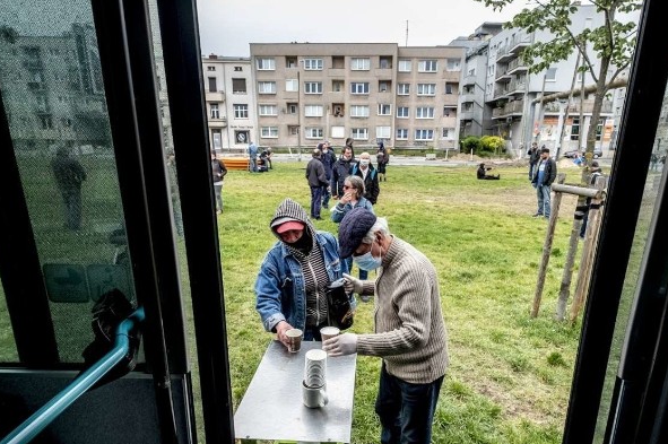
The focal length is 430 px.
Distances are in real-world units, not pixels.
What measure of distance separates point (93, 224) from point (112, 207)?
0.11 metres

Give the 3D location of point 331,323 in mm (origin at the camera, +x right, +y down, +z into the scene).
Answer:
(-10, 750, 3122)

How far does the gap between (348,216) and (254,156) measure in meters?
20.2

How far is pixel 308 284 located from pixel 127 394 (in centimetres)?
151

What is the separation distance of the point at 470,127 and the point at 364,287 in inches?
2149

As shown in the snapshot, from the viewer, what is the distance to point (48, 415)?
122 cm

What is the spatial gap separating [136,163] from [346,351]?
154 centimetres

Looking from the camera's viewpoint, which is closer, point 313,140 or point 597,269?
point 597,269

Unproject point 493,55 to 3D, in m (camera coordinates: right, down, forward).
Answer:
(18.08, -18.59, 49.13)

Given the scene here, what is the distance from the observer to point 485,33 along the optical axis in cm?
5683

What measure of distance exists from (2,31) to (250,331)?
4247mm

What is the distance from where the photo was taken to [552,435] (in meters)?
3.43

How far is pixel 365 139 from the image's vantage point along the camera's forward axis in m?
44.7

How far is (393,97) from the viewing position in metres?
43.8

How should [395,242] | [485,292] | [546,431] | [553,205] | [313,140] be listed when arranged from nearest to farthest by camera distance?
[395,242]
[546,431]
[553,205]
[485,292]
[313,140]

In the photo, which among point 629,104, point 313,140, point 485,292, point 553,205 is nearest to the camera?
point 629,104

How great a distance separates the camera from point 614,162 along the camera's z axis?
166 centimetres

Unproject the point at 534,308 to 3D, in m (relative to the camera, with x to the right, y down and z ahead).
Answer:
(2.70, 1.17, 5.56)

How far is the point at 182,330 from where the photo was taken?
70.4 inches

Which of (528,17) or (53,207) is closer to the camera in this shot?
(53,207)

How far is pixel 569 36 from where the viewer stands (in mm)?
5271

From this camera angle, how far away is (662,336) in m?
1.46

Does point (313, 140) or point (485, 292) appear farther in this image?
point (313, 140)
